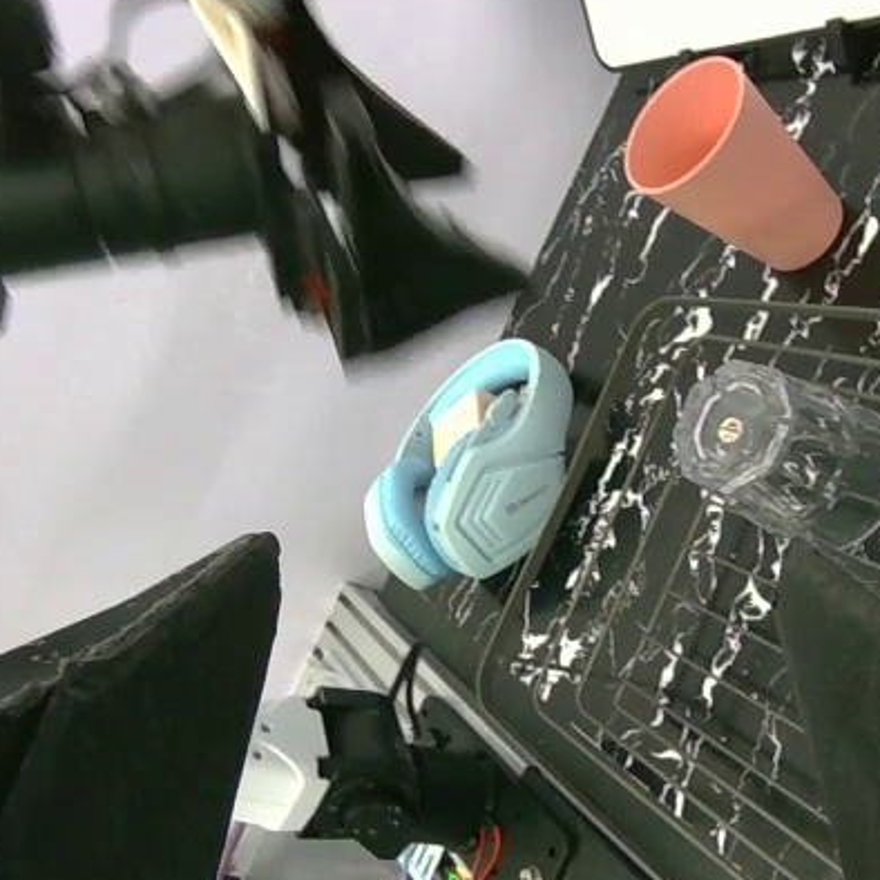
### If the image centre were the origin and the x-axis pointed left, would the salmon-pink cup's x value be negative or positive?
Negative

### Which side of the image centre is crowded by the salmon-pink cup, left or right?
Right

